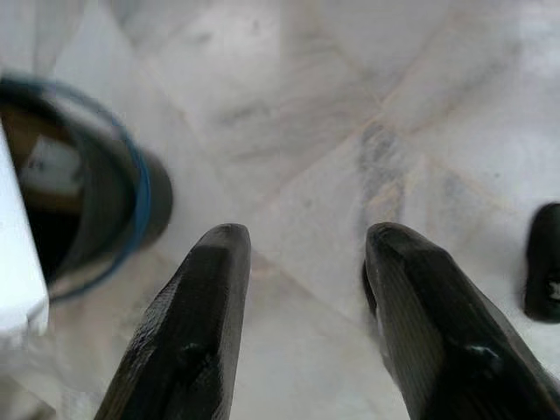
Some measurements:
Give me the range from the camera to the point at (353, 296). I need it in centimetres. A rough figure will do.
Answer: ~63 centimetres
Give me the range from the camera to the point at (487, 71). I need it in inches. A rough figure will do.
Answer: ~23 inches
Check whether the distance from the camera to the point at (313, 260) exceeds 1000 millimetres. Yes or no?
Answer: no
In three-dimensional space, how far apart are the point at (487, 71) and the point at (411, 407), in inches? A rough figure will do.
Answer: ~26 inches
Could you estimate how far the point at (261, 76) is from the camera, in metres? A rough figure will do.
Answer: ~0.64 metres
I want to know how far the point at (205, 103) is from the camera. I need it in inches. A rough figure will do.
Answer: ~26 inches
